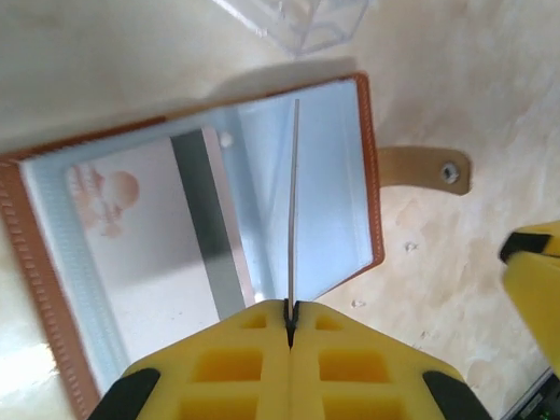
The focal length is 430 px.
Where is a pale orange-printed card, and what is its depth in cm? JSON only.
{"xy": [128, 233], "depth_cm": 14.6}
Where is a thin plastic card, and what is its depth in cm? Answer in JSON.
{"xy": [293, 210], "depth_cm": 18.4}
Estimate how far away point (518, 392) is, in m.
0.404
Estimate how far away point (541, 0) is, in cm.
32.6
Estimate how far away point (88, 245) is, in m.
0.139
